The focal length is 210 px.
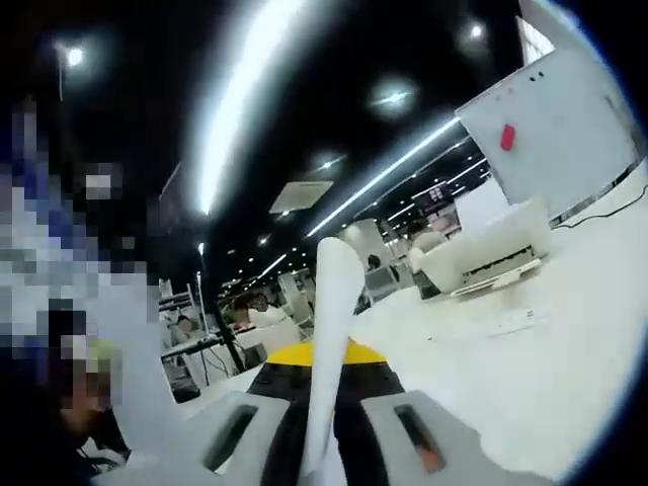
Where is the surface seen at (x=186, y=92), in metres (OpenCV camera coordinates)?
(-1.306, -1.454, 1.293)

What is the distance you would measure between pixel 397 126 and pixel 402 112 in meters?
0.304

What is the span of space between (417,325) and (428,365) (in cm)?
20.7

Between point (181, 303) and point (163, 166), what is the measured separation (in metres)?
3.134

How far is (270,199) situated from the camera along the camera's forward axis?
3781 mm

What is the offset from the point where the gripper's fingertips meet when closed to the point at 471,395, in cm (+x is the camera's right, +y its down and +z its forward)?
(14.9, 10.9, 2.0)

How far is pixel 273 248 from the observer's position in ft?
15.368

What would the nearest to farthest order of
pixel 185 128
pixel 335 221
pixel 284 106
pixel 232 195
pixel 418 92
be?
pixel 185 128, pixel 284 106, pixel 418 92, pixel 232 195, pixel 335 221

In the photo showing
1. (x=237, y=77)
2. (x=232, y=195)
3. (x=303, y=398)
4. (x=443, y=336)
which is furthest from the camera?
(x=232, y=195)

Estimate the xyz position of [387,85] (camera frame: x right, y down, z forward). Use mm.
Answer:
(820, -2112, 2125)

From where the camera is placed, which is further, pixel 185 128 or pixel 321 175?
pixel 321 175

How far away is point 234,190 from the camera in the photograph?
3062mm

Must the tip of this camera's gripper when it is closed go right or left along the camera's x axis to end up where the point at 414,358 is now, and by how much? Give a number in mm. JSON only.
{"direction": "right", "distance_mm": 146}

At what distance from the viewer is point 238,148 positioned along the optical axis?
2.330m

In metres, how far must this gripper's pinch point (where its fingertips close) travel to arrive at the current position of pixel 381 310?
0.768

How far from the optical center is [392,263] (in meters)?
3.068

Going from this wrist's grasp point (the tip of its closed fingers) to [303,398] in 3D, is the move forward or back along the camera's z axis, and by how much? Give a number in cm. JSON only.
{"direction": "back", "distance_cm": 6.5}

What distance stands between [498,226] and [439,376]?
1.475 feet

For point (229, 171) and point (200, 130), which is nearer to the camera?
point (200, 130)

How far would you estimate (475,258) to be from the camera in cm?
52.6

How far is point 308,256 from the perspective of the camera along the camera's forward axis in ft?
15.286

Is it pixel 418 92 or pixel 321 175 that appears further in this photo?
pixel 321 175

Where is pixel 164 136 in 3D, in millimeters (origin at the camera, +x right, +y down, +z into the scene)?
(-1742, -1196, 1590)

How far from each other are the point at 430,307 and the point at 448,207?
266.0cm

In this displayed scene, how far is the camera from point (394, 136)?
324.6 cm

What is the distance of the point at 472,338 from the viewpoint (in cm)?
26.4

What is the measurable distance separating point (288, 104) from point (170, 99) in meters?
1.327
